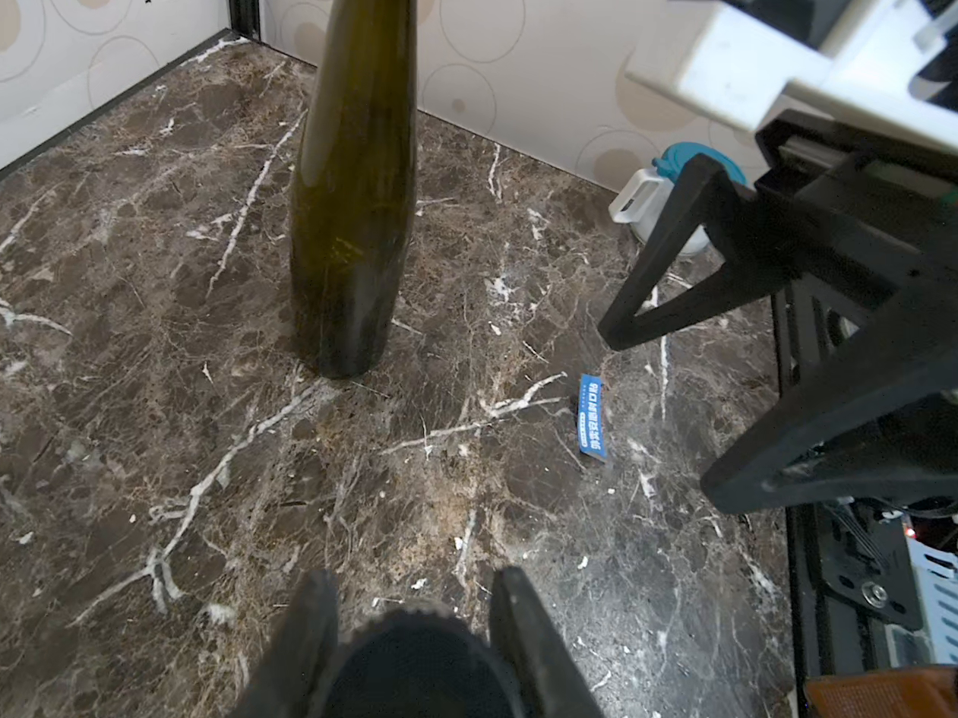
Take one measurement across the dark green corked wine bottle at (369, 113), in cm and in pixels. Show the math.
Actual size ≈ 5.2 cm
Edges: (309, 111), (415, 116)
Apparent size = √((415 - 309)² + (116 - 111)²) = 106 px
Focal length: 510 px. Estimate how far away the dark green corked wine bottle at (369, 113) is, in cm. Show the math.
Depth = focal length · actual size / apparent size = 510 · 5.2 / 106 = 25.0 cm
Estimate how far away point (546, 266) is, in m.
0.504
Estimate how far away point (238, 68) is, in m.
0.614
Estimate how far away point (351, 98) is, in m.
0.239
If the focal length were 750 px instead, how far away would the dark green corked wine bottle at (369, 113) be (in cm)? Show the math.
Depth = focal length · actual size / apparent size = 750 · 5.2 / 106 = 36.8 cm
